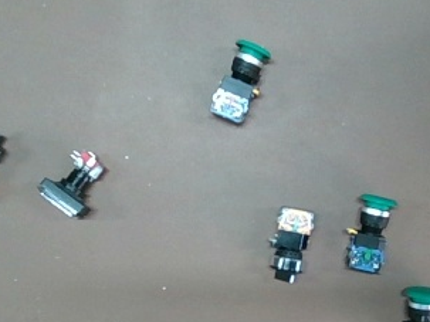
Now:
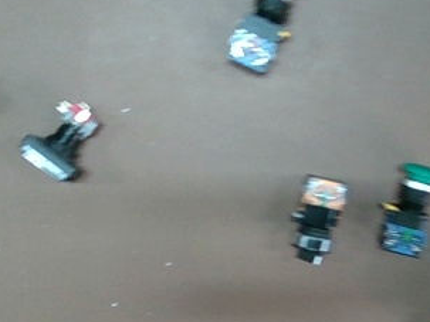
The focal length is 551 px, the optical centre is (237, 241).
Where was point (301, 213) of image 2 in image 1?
[277, 238]
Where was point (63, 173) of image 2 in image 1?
[73, 210]
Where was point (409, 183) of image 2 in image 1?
[366, 210]
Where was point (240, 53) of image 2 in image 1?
[220, 108]
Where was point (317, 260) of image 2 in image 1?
[292, 279]
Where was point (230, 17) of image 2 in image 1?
[212, 80]
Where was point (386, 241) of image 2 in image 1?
[351, 261]
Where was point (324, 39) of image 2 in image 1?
[289, 95]
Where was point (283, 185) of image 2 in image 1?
[260, 216]
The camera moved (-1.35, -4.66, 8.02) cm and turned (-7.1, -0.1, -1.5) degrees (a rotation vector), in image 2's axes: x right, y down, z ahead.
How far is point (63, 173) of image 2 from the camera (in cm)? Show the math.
Match in image 1: (73, 210)
Lens distortion: small
Without the rotation = (73, 210) rotated by (7.1, 0.1, 1.5) degrees = (73, 136)
Parallax in y = 136 − 173 = -37 px
Pixels from centre = 136 − 241 = -105 px
Depth = (focal length × move down − pixels from centre × move ahead) / parallax = (551 × (-4.66) − (-105) × 8.02) / (-37) = (-2567.66 − (-842.1)) / (-37) = -1725.56 / (-37) = 46.6 cm
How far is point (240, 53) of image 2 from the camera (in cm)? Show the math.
Match in image 1: (220, 108)
Lens distortion: small
Without the rotation = (220, 108) rotated by (7.1, 0.1, 1.5) degrees = (225, 33)
Parallax in y = 33 − 53 = -20 px
Pixels from centre = 33 − 241 = -208 px
Depth = (focal length × move down − pixels from centre × move ahead) / parallax = (551 × (-4.66) − (-208) × 8.02) / (-20) = (-2567.66 − (-1668.16)) / (-20) = -899.5 / (-20) = 45.0 cm
